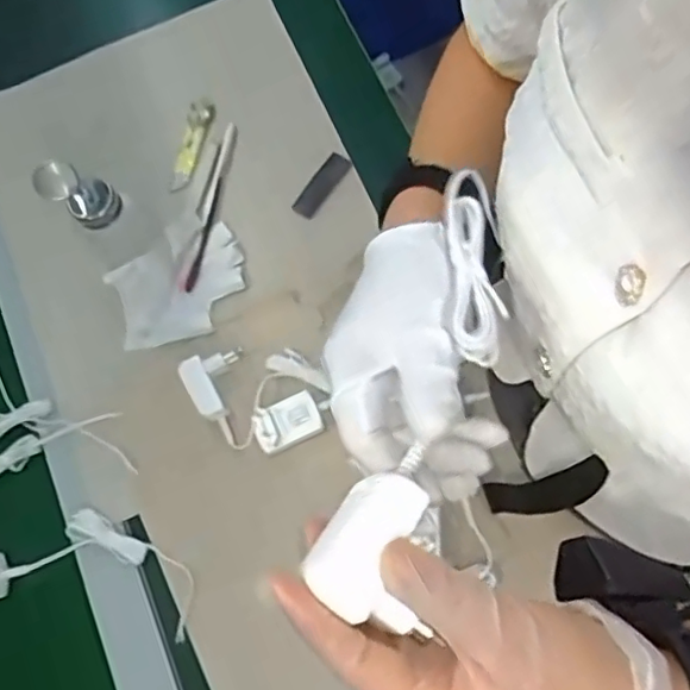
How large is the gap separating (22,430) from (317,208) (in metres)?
0.355

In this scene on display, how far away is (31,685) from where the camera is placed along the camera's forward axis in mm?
585

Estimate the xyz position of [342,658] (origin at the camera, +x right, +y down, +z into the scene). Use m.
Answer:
(-0.001, 0.115, 0.257)

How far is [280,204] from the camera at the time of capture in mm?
699

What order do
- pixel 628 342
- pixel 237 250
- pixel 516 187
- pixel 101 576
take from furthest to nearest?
pixel 237 250
pixel 101 576
pixel 516 187
pixel 628 342

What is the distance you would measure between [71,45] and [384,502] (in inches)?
35.00

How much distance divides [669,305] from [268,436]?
0.381 meters

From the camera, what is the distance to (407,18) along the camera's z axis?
1157 mm

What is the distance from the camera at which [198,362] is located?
62.5cm

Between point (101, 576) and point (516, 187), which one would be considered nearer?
point (516, 187)

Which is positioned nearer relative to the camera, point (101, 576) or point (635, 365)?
point (635, 365)

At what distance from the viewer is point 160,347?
2.165 feet

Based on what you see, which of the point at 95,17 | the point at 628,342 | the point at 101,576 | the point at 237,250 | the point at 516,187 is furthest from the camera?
the point at 95,17

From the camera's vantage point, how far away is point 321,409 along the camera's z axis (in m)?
0.623

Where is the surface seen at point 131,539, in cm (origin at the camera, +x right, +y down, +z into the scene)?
(-19.1, 17.3, 62.0)

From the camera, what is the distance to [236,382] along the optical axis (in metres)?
0.644

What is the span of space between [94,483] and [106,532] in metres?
0.044

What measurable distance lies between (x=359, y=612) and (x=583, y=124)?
21.3cm

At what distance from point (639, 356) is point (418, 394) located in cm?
9.5

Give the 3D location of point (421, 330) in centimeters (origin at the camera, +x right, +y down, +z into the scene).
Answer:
(3.4, -0.7, 30.7)

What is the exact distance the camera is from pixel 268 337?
2.167 ft

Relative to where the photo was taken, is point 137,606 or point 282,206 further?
point 282,206

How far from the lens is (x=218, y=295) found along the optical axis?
66.9 cm
